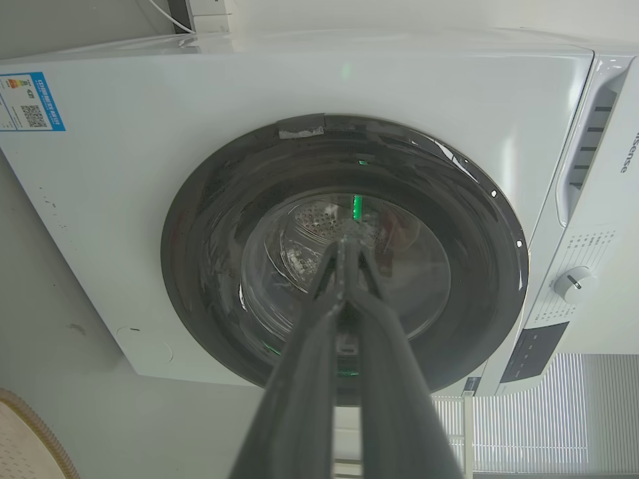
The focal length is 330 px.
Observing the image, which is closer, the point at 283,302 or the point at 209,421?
the point at 283,302

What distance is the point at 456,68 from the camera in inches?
12.05

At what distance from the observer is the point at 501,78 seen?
0.30 meters

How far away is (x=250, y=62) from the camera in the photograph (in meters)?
0.34

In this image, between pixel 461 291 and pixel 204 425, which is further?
pixel 204 425

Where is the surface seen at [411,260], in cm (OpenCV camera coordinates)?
(13.7, 3.1, 47.8)

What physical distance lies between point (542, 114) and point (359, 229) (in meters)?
0.27

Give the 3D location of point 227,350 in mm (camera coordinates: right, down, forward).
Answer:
(-148, 180, 550)

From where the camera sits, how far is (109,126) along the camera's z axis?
41.0 centimetres

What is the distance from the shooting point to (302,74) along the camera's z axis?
0.34 metres

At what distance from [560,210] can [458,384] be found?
1.444 feet

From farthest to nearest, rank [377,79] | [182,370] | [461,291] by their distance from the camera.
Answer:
[182,370], [461,291], [377,79]

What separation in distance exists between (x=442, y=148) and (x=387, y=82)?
0.293 feet

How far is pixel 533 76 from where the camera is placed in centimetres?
29.6

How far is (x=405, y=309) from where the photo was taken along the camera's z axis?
520 millimetres

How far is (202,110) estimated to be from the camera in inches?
14.84

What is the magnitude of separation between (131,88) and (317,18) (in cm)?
65.1

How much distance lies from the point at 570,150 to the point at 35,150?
2.202 ft

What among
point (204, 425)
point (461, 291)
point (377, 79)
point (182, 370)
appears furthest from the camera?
point (204, 425)

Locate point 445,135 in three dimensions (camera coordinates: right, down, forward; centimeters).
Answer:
(13.7, -11.4, 34.0)

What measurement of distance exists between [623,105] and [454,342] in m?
0.37

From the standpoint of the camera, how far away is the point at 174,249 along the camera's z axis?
1.481 feet

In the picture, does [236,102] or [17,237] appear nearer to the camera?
[236,102]
